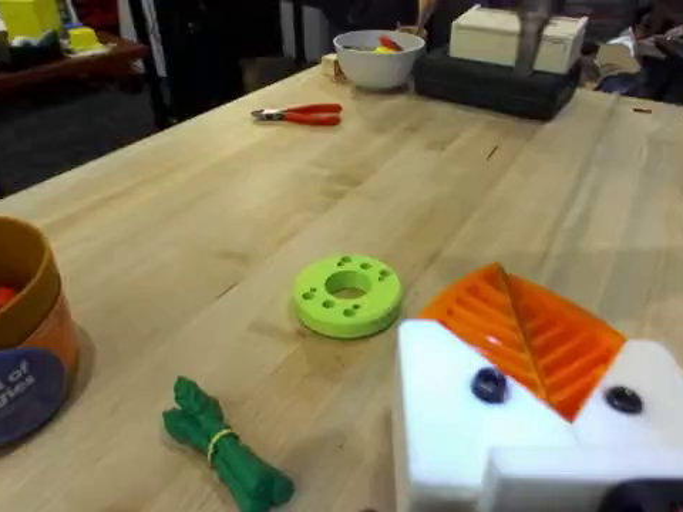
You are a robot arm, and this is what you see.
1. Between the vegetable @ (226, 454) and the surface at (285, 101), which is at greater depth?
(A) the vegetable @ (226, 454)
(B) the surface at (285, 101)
(B)
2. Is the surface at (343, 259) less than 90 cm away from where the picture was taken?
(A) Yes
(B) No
(A)
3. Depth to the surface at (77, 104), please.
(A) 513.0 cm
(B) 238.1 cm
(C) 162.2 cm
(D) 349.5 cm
(D)
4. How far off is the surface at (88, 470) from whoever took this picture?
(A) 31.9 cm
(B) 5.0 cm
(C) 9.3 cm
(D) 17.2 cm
(A)
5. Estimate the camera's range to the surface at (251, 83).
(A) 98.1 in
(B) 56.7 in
(A)
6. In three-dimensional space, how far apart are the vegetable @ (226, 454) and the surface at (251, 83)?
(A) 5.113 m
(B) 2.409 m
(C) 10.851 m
(B)
